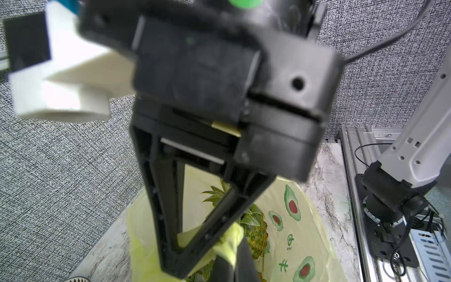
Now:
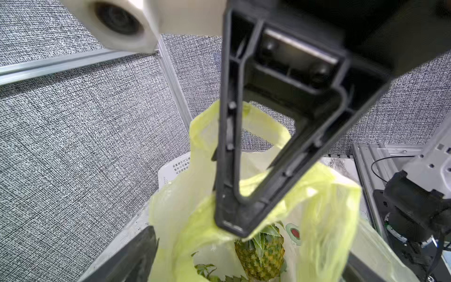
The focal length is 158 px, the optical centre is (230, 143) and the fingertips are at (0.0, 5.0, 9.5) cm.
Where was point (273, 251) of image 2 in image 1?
[255, 237]
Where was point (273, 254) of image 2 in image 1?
[256, 239]
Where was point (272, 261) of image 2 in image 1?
[254, 245]
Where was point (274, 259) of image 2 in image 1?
[257, 243]
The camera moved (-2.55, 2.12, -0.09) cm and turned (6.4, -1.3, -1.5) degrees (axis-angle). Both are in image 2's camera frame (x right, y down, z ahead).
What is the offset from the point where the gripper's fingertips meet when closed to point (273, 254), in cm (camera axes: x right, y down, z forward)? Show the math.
Same point in image 1: (256, 239)
Lens distortion: small
Without the rotation = (256, 239) rotated by (-6.4, 1.3, 1.5) degrees = (259, 266)
Disparity in x = 259 - 273 = -14 px
Pixels from centre = 259 - 230 = 29 px
Depth = (focal length * move right - pixels from centre * move ahead) / disparity = (158 * (-2.55) - 29 * (-0.09)) / (-14) = (-402.9 - (-2.61)) / (-14) = -400.29 / (-14) = 28.6 cm
Right of the camera: about 7.9 cm
Down from the camera: about 18.8 cm
Offset = (right, down, depth) - fingertips = (7.9, 18.8, 28.6) - (0.0, 5.0, 9.5) = (7.9, 13.8, 19.1) cm
Between the fingers? no
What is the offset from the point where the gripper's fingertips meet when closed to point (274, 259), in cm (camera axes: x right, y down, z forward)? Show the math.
Same point in image 1: (257, 243)
Lens distortion: small
Without the rotation = (257, 243) rotated by (-6.4, 1.3, 1.5) degrees = (260, 271)
Disparity in x = 260 - 274 = -14 px
Pixels from centre = 260 - 230 = 30 px
Depth = (focal length * move right - pixels from centre * move ahead) / disparity = (158 * (-2.55) - 30 * (-0.09)) / (-14) = (-402.9 - (-2.7)) / (-14) = -400.2 / (-14) = 28.6 cm
Right of the camera: about 8.0 cm
Down from the camera: about 19.6 cm
Offset = (right, down, depth) - fingertips = (8.0, 19.6, 28.6) - (0.0, 5.0, 9.5) = (8.0, 14.6, 19.1) cm
Between the fingers? no
